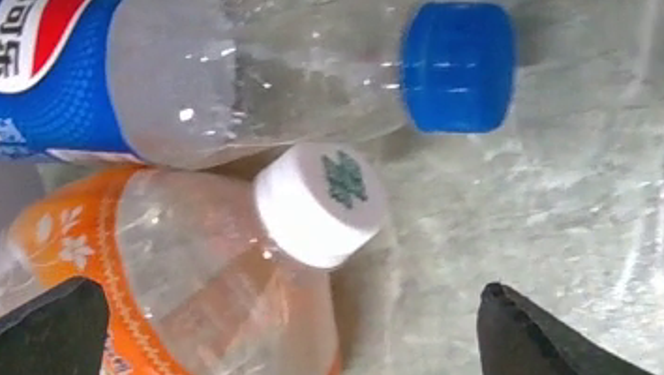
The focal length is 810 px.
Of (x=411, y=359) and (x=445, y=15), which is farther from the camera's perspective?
(x=411, y=359)

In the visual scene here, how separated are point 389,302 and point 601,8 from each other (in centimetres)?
10.7

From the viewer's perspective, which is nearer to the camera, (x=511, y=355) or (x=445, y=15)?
(x=511, y=355)

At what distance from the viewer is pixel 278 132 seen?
0.631 feet

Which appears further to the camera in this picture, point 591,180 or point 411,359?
point 411,359

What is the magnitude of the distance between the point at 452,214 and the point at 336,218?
0.06 metres

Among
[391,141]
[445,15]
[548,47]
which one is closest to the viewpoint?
[445,15]

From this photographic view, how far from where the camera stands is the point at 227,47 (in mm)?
192

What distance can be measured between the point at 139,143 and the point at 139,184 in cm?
1.4

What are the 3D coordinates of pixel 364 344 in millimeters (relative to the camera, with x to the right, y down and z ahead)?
(10, 50, 260)

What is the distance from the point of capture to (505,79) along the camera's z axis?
0.18 meters

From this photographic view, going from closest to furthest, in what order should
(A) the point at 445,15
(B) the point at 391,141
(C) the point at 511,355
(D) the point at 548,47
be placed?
(C) the point at 511,355 → (A) the point at 445,15 → (D) the point at 548,47 → (B) the point at 391,141

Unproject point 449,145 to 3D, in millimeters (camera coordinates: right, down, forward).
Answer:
(32, -12, 225)

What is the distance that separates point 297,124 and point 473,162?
0.06m

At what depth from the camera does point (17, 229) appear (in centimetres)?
22.7

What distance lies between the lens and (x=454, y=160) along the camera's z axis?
22.6 cm

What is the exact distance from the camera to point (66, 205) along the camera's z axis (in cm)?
21.9

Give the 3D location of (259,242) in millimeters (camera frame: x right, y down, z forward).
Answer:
(-18, 14, 207)

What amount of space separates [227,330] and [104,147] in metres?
0.06

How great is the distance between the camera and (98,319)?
143 millimetres

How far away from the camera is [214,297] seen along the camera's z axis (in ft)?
0.68

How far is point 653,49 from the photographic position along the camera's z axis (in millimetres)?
191
